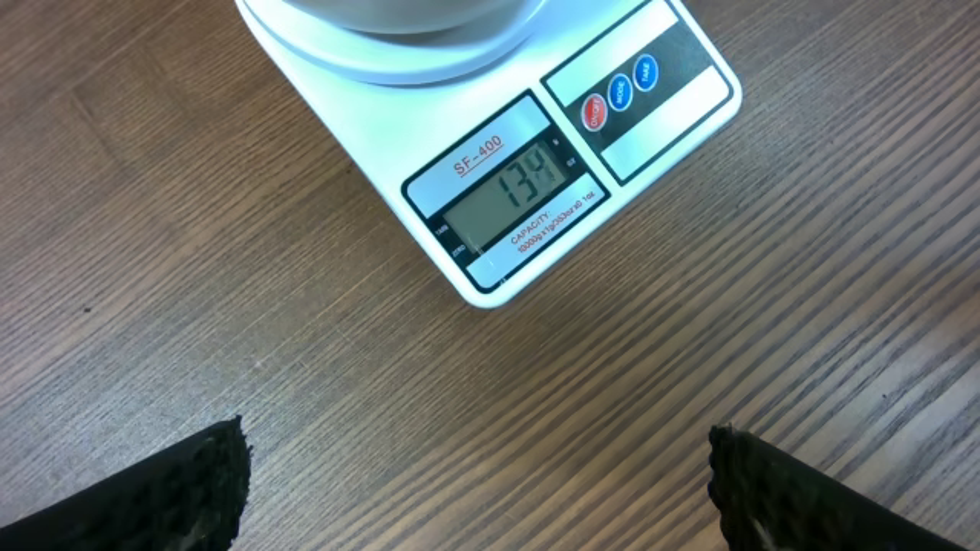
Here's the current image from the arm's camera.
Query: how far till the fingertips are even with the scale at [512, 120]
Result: 5.4 in
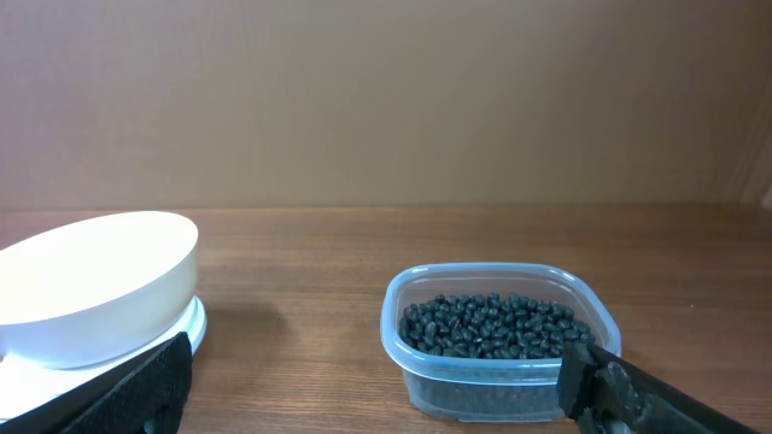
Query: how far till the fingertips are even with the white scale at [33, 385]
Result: 5.3 in
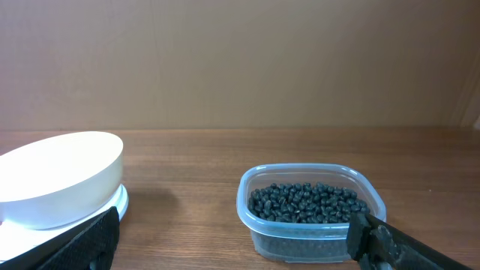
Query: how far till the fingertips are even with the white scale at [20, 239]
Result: 5.3 in
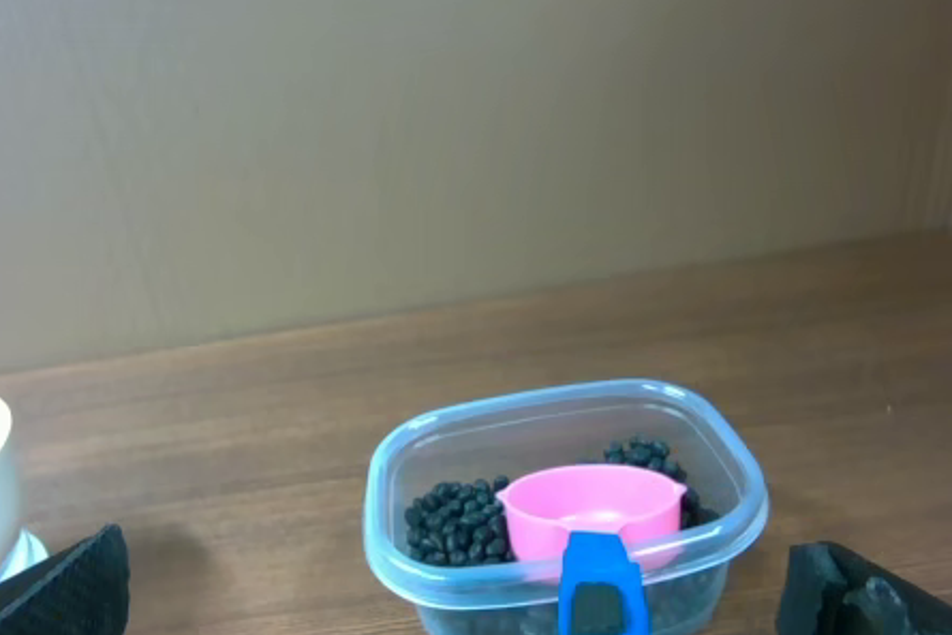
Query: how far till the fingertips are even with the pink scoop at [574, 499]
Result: 7.1 in
